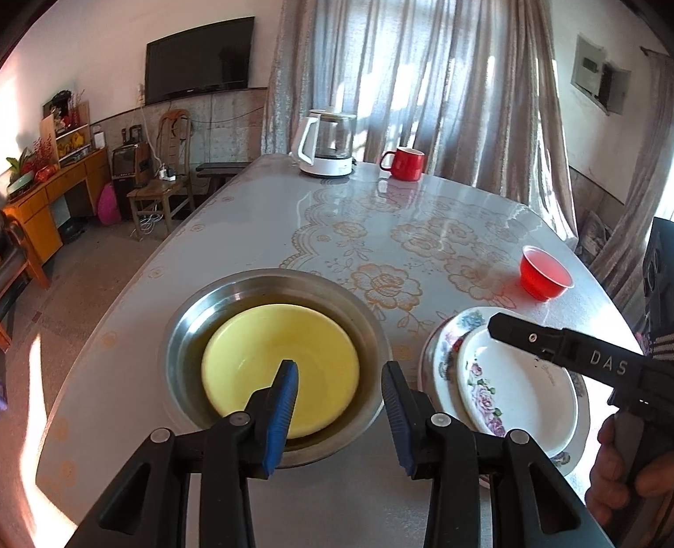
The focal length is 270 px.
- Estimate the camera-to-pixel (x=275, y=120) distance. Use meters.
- Close to 1.64 m.
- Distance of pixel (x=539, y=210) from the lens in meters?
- About 1.49 m from the camera.
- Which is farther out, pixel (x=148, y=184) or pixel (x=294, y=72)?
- Pixel (x=148, y=184) is the farther one.
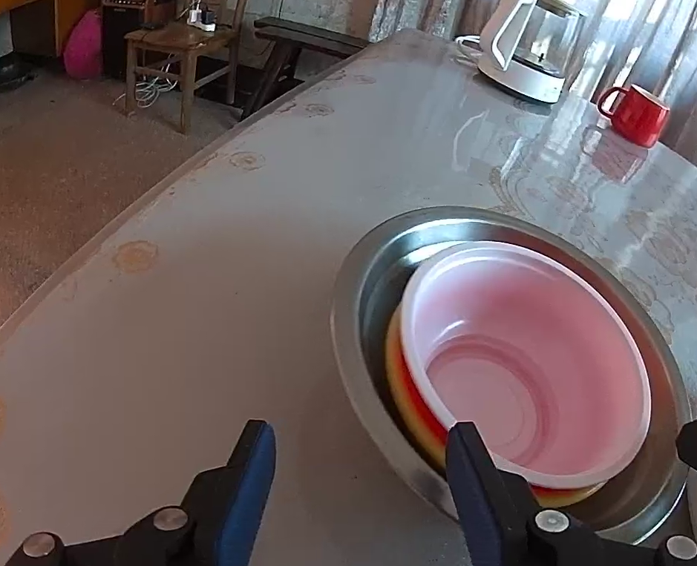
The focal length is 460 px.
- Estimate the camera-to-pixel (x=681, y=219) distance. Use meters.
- Close to 0.47 m.
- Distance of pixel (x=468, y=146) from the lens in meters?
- About 0.42 m from the camera.
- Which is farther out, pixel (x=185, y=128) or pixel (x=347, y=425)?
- Pixel (x=185, y=128) is the farther one.
